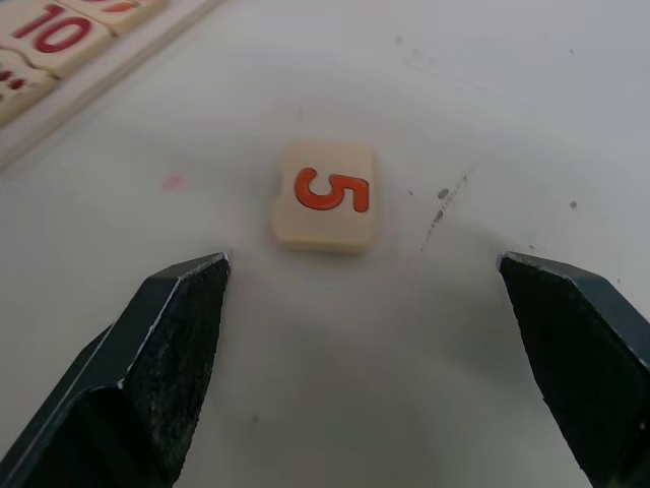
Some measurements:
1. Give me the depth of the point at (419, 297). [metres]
It's roughly 0.106 m from the lens.
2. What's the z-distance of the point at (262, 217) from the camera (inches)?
The depth is 4.6 in.
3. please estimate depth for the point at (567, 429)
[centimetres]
7.2 cm.
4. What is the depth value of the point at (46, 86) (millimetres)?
It's roughly 135 mm from the lens.
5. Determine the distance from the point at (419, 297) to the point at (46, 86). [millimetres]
About 142 mm.
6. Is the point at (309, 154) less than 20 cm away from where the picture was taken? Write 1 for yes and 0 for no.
1
